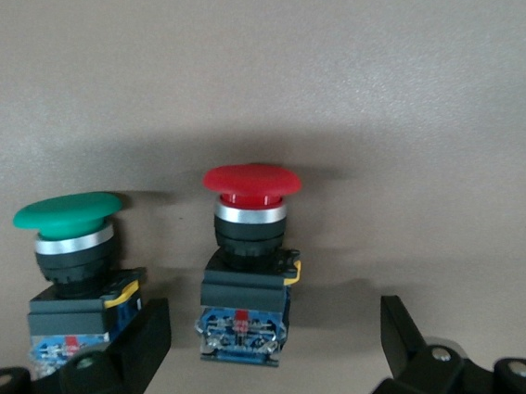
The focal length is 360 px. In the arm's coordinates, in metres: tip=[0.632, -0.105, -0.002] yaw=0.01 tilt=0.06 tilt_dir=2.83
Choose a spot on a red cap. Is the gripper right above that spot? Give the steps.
Red cap: pixel (246, 185)
Spot straight below the gripper: (275, 303)
Gap right in the image ≈ -0.008 m
Gap up in the image ≈ 0.057 m
Image right, in the arm's axes = (cos(yaw), sin(yaw)) = (cos(0.01), sin(0.01)) = (1.000, 0.010)
Image up, in the arm's axes = (-sin(yaw), cos(yaw)) = (-0.010, 1.000)
Move = gap right * image right + gap up * image up = -0.008 * (1.000, 0.010) + 0.057 * (-0.010, 1.000) = (-0.009, 0.057) m
New position = tip + move = (0.632, -0.105) + (-0.009, 0.057) = (0.623, -0.048) m
Length of the move = sqrt((-0.009)^2 + 0.057^2) = 0.058 m
Lined up (within 0.02 m)? 0.058 >= 0.02, so no
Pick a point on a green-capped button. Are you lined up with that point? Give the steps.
Green-capped button: pixel (69, 217)
Spot straight below the gripper: (275, 303)
Gap right in the image ≈ -0.081 m
Gap up in the image ≈ 0.045 m
Image right, in the arm's axes = (cos(yaw), sin(yaw)) = (cos(0.01), sin(0.01)) = (1.000, 0.010)
Image up, in the arm's axes = (-sin(yaw), cos(yaw)) = (-0.010, 1.000)
Move = gap right * image right + gap up * image up = -0.081 * (1.000, 0.010) + 0.045 * (-0.010, 1.000) = (-0.081, 0.044) m
New position = tip + move = (0.632, -0.105) + (-0.081, 0.044) = (0.551, -0.061) m
Length of the move = sqrt((-0.081)^2 + 0.044^2) = 0.092 m
Lined up (within 0.02 m)? 0.092 >= 0.02, so no
